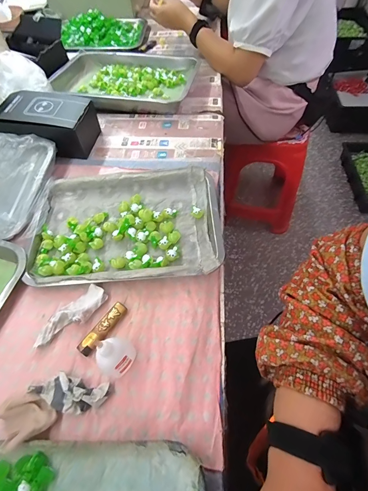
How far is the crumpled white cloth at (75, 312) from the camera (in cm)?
39.2
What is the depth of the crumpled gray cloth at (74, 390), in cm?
34.1
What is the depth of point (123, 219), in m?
0.451
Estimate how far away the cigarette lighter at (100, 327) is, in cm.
38.5
